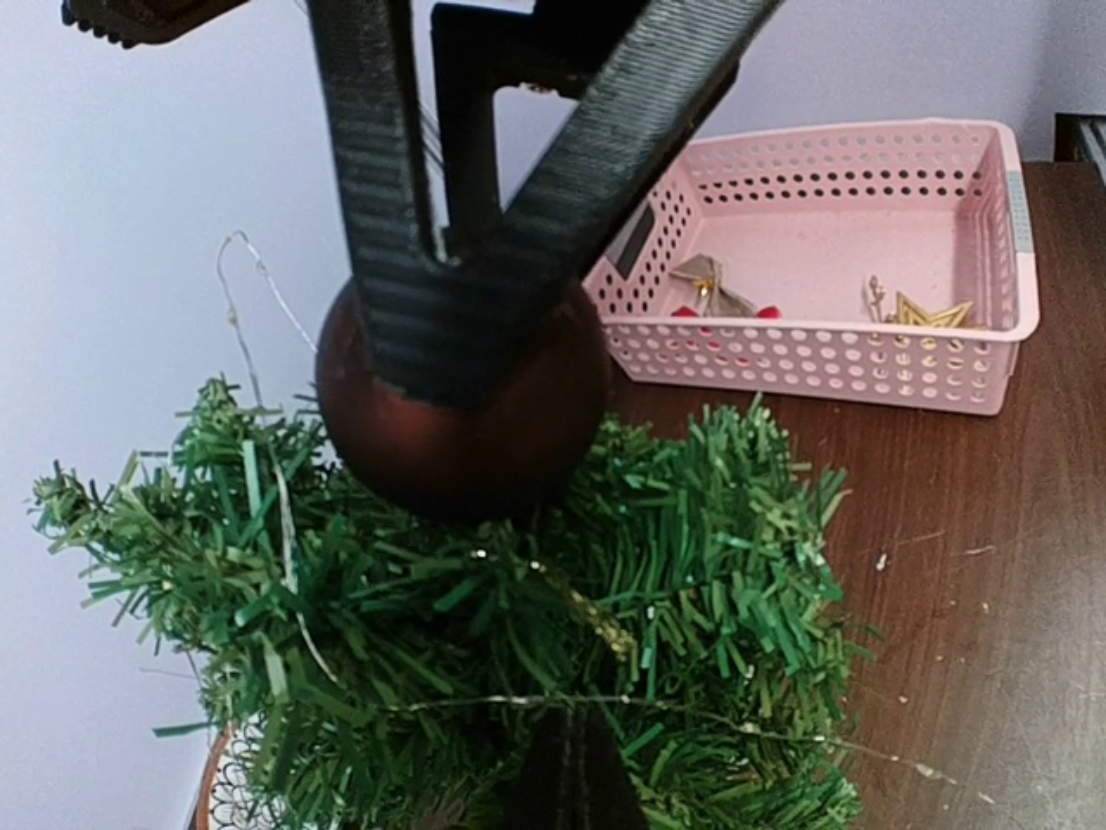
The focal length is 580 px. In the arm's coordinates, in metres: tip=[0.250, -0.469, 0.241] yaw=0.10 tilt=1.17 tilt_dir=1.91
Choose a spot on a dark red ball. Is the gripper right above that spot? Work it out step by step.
Dark red ball: pixel (464, 434)
Going straight down, the gripper lands at: (645, 754)
Gap right in the picture: about 0.007 m, ignoring height (the point only appears left of the landing spot because of the viewpoint)
Gap up in the picture: about 0.031 m
Picture right, in the arm's axes = (cos(yaw), sin(yaw)) = (cos(0.10), sin(0.10)) = (0.995, 0.100)
Picture up, in the arm's axes = (-sin(yaw), cos(yaw)) = (-0.100, 0.995)
Move = gap right * picture right + gap up * picture up = 0.007 * (0.995, 0.100) + 0.031 * (-0.100, 0.995) = (0.004, 0.032) m
Target = tip + move = (0.250, -0.469) + (0.004, 0.032) = (0.254, -0.437) m
Length of the move = sqrt(0.004^2 + 0.032^2) = 0.032 m
Lined up (within 0.02 m)? 0.032 >= 0.02, so no
